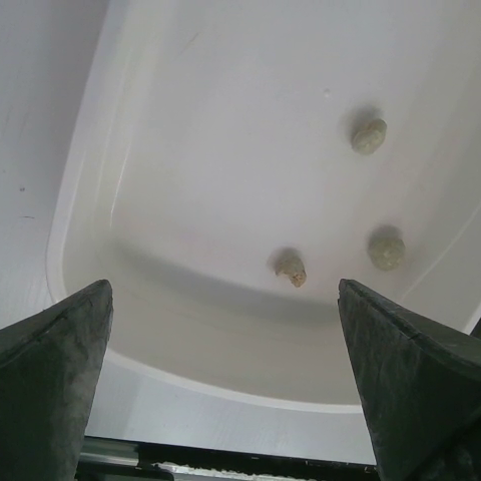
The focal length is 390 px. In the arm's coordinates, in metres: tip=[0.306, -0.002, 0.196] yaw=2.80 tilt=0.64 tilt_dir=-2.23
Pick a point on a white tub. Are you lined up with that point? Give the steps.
White tub: at (212, 160)
Spot straight below the gripper: (177, 205)
Offset right in the image ≈ 0.030 m
Offset up in the image ≈ 0.036 m
Image right, in the arm's axes = (cos(yaw), sin(yaw)) = (cos(2.80), sin(2.80)) = (-0.942, 0.335)
Image up, in the arm's axes = (-sin(yaw), cos(yaw)) = (-0.335, -0.942)
Move = offset right · image right + offset up · image up = 0.030 · (-0.942, 0.335) + 0.036 · (-0.335, -0.942) = (-0.040, -0.024) m
Goal = tip + move = (0.306, -0.002) + (-0.040, -0.024) = (0.266, -0.026) m
Distance to move = √((-0.040)² + (-0.024)²) = 0.047 m
Lined up (within 0.02 m)? 0.047 ≥ 0.02, so no
